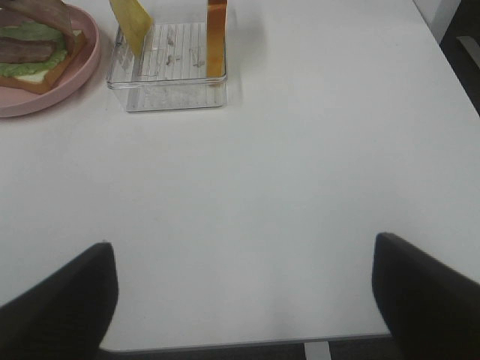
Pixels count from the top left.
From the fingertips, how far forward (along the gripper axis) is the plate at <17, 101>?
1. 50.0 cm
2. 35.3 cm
2.

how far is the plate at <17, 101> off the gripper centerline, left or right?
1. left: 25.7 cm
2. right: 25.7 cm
1.

